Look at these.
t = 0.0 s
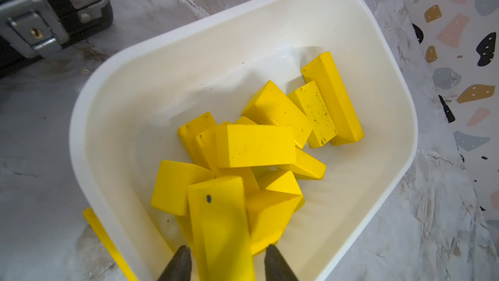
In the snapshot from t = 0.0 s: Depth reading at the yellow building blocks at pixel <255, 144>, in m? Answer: 0.120
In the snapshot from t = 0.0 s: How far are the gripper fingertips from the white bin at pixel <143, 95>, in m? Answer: 0.107
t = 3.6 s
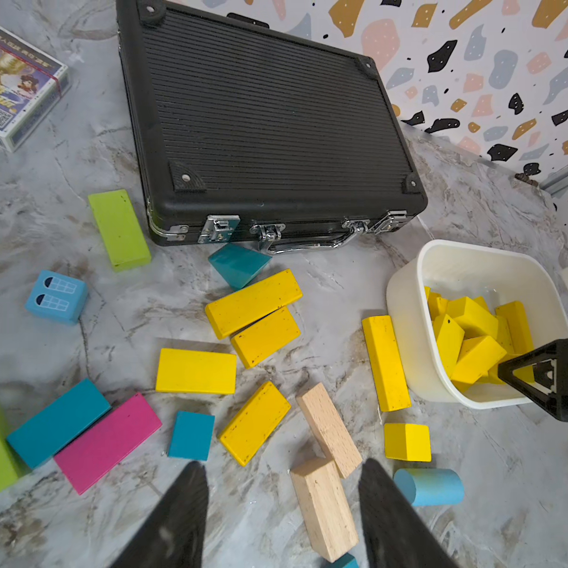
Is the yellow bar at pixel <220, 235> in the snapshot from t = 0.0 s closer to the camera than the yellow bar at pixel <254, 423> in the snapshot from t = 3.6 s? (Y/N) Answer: Y
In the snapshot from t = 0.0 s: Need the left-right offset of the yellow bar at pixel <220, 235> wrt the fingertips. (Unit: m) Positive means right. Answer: -0.004
